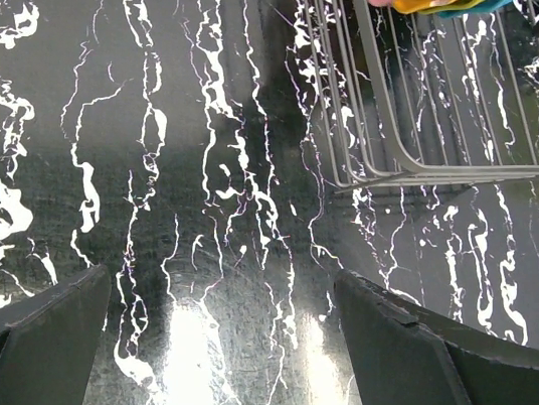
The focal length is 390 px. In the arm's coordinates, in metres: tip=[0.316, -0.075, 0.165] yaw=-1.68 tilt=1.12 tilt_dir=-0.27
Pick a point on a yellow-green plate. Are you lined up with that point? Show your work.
Yellow-green plate: pixel (408, 6)
Where the gripper would land if lowered vertically: (157, 299)
Gap right in the image ≈ 0.222 m
Gap up in the image ≈ 0.284 m
Image right, in the arm's axes = (cos(yaw), sin(yaw)) = (cos(-1.68), sin(-1.68)) = (-0.109, -0.994)
Image up, in the arm's axes = (-sin(yaw), cos(yaw)) = (0.994, -0.109)
Move = gap right * image right + gap up * image up = 0.222 * (-0.109, -0.994) + 0.284 * (0.994, -0.109) = (0.258, -0.252) m
Target = tip + move = (0.316, -0.075) + (0.258, -0.252) = (0.574, -0.327) m
Distance to move = sqrt(0.258^2 + (-0.252)^2) = 0.361 m
Lined up (within 0.02 m)? 0.361 >= 0.02, so no
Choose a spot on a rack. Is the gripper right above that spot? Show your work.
Rack: pixel (430, 100)
Where the gripper would land if lowered vertically: (157, 299)
Gap right in the image ≈ 0.283 m
Gap up in the image ≈ 0.219 m
Image right, in the arm's axes = (cos(yaw), sin(yaw)) = (cos(-1.68), sin(-1.68)) = (-0.109, -0.994)
Image up, in the arm's axes = (-sin(yaw), cos(yaw)) = (0.994, -0.109)
Move = gap right * image right + gap up * image up = 0.283 * (-0.109, -0.994) + 0.219 * (0.994, -0.109) = (0.187, -0.305) m
Target = tip + move = (0.316, -0.075) + (0.187, -0.305) = (0.503, -0.380) m
Distance to move = sqrt(0.187^2 + (-0.305)^2) = 0.358 m
Lined up (within 0.02 m)? 0.358 >= 0.02, so no
